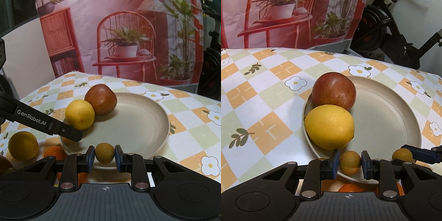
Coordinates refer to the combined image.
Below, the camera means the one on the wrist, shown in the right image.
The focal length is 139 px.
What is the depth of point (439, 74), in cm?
111.4
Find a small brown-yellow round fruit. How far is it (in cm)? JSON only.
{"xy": [350, 162], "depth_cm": 14.3}
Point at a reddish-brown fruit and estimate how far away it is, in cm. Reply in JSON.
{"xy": [333, 91], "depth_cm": 17.6}
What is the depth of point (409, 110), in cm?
24.6
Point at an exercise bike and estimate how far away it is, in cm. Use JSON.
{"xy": [397, 46], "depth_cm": 98.2}
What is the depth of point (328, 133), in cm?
15.2
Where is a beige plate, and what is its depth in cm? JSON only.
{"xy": [389, 114], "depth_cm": 25.2}
